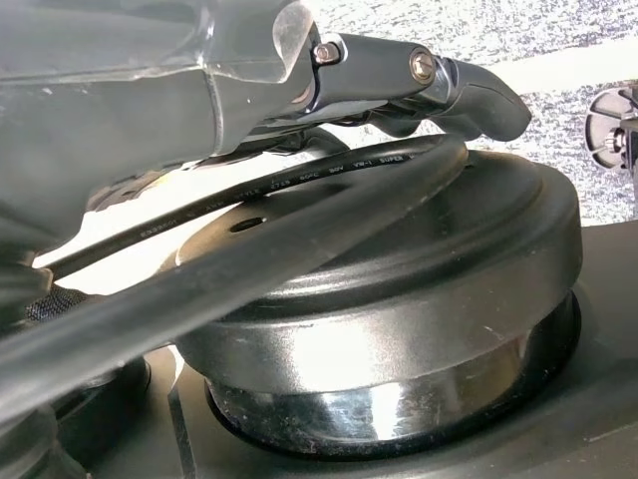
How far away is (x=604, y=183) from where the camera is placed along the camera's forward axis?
0.569 metres

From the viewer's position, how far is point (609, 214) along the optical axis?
58.1 centimetres

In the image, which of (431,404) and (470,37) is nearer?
(431,404)

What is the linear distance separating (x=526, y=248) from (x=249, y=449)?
91 mm

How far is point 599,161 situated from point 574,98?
3.63 inches

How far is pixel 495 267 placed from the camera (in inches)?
3.59

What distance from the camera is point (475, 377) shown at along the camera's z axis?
0.102 metres

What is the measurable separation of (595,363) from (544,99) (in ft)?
1.890

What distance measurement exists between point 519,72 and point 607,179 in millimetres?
192

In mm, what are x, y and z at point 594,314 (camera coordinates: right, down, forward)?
(88, 24, 131)

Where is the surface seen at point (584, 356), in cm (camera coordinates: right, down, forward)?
(7.5, 3.3, 11.5)

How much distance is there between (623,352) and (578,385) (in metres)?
0.019

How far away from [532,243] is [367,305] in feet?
0.136

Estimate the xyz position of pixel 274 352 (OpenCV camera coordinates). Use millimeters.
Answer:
(-10, 25, 96)

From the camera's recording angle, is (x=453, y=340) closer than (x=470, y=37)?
Yes

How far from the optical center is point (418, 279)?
0.091m

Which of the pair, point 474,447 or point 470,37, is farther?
point 470,37

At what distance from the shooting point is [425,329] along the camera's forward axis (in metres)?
0.090

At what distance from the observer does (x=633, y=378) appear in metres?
0.106

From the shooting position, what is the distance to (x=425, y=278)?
3.59 inches

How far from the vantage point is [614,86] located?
20.30 inches
